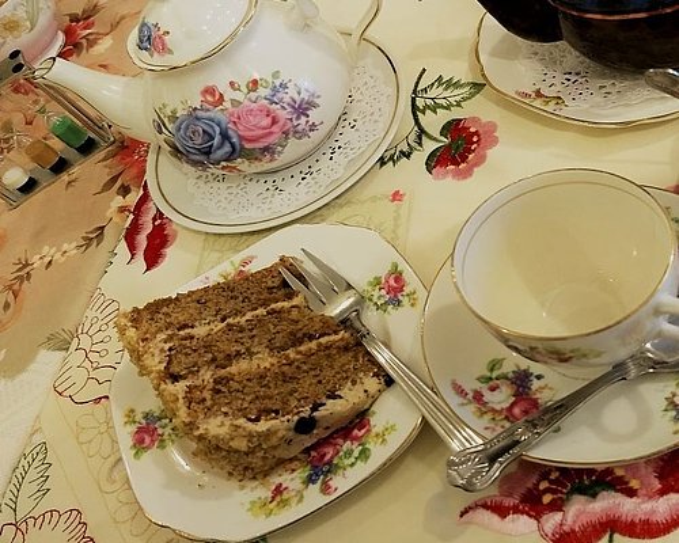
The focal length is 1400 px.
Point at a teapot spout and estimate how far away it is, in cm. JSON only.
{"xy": [105, 95], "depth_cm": 79.5}
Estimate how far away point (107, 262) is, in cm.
82.9
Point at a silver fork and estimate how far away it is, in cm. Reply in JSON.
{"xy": [349, 315], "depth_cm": 69.7}
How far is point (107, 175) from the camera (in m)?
0.896
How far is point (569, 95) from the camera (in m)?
0.742
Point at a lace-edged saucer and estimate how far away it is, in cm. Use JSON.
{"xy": [291, 181], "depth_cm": 79.4}
